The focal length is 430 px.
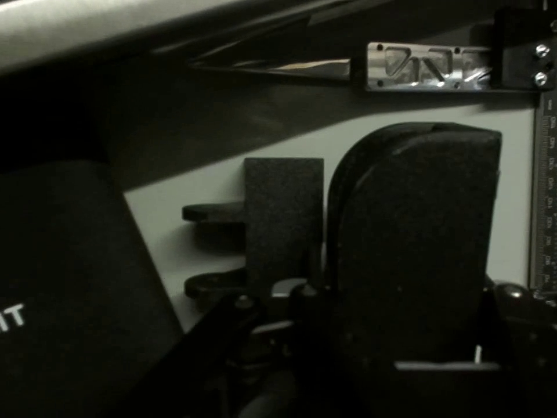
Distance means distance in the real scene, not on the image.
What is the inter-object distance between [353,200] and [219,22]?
0.233ft

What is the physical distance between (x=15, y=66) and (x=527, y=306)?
0.515ft

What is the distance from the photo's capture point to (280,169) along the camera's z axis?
176mm

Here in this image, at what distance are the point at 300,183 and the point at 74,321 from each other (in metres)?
0.105

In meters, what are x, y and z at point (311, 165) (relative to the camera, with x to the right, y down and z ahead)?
(0.014, -0.018, 0.176)

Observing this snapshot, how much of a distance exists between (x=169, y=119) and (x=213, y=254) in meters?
0.066

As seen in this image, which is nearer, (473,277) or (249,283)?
(473,277)

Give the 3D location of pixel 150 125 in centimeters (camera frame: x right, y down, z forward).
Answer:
(-5.8, -3.8, 19.9)

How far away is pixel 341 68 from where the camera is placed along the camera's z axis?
193mm

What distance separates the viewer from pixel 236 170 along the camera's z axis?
20.4 centimetres

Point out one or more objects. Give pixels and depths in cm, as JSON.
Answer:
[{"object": "black iFixit box", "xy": [51, 244], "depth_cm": 16.9}, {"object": "black two-pronged bracket", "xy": [284, 215], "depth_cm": 17.8}, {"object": "black rounded block", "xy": [416, 204], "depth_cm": 11.5}, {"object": "caliper", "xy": [548, 191], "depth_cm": 20.7}]

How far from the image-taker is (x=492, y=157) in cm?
11.3

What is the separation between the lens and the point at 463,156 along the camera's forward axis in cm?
11.2

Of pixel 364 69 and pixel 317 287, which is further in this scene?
pixel 364 69

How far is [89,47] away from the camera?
0.410 ft

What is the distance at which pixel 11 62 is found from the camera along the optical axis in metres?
0.124

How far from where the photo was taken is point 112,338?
0.585ft
